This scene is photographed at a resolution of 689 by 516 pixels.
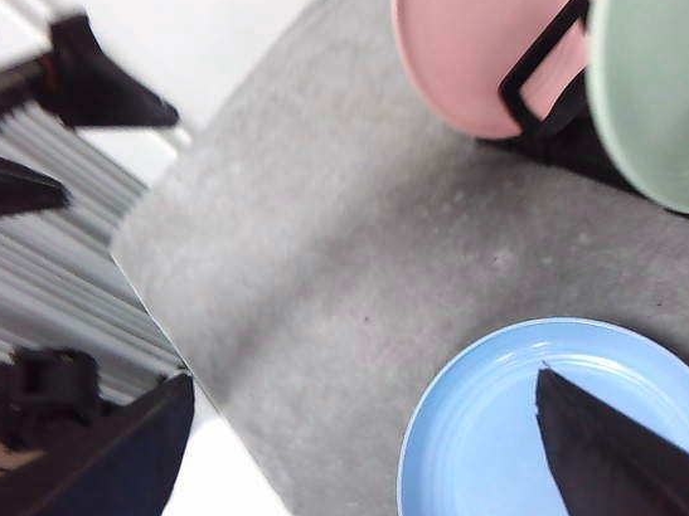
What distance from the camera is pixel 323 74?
0.747 meters

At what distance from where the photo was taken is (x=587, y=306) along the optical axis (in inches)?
15.35

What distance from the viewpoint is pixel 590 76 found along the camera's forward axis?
28.9 cm

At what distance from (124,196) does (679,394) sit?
4.858 ft

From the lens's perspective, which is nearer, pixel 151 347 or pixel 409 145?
pixel 409 145

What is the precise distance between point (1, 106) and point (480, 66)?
34.6 cm

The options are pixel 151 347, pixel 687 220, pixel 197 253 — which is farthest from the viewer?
pixel 151 347

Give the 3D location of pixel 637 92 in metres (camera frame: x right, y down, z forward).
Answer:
(0.165, -0.093, 0.314)

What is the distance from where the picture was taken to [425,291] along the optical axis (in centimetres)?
47.6

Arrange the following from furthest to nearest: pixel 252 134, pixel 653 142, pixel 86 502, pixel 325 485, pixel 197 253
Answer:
pixel 252 134 > pixel 197 253 > pixel 325 485 > pixel 653 142 > pixel 86 502

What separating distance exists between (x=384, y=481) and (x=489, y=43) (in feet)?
1.168

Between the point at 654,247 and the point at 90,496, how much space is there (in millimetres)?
392

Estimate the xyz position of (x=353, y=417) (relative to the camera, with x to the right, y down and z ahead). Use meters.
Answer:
(0.007, 0.127, 0.453)

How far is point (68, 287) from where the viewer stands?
1.552 metres

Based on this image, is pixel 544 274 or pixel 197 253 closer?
pixel 544 274

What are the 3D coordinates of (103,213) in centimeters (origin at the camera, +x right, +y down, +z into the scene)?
(-63.5, -11.9, 153.3)

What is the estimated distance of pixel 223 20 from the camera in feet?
4.920

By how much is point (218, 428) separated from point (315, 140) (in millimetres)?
344

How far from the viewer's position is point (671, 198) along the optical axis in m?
0.327

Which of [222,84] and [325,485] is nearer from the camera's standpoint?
[325,485]

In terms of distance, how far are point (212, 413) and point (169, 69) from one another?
3.845ft

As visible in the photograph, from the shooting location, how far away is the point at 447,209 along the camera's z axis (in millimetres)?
508

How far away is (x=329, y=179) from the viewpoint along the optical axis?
0.628m
